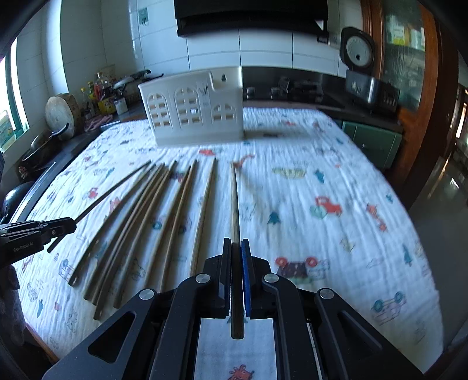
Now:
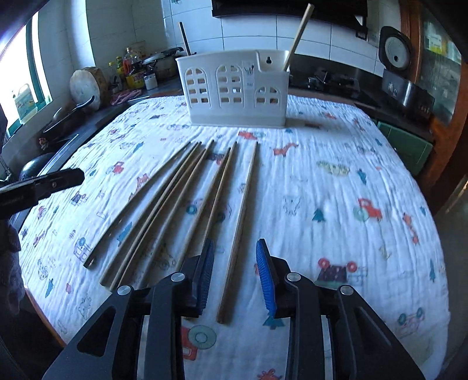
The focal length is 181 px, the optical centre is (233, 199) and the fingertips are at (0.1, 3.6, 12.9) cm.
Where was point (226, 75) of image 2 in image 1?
[183, 97]
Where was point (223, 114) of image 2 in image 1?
[185, 135]
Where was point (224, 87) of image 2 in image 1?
[183, 109]
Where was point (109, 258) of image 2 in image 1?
[89, 275]
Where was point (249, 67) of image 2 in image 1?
[204, 87]
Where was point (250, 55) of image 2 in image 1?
[204, 76]
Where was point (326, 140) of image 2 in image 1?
[284, 147]
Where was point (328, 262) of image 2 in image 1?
[285, 260]
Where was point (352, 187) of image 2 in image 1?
[309, 187]
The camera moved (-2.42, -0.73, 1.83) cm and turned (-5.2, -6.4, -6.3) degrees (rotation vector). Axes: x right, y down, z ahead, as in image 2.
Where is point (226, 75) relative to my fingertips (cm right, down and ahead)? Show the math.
Match in image 1: (183, 97)
Lens distortion: too large to triangulate
Estimated depth ≈ 24.2 cm
Right of the camera ≈ -1.1 cm
Down from the camera ≈ -20.0 cm
Offset = (right, down, depth) − fingertips = (-1.1, -20.0, 24.2) − (0.1, 3.6, 12.9) = (-1.2, -23.6, 11.3) cm
Between the fingers? no
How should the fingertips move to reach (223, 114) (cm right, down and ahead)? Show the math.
Match in image 1: (185, 135)
Lens distortion: too large to triangulate
Estimated depth ≈ 30.1 cm
Right of the camera ≈ -1.7 cm
Down from the camera ≈ -15.3 cm
Offset = (right, down, depth) − fingertips = (-1.7, -15.3, 30.1) − (0.1, 3.6, 12.9) = (-1.8, -18.9, 17.2) cm
Between the fingers? no
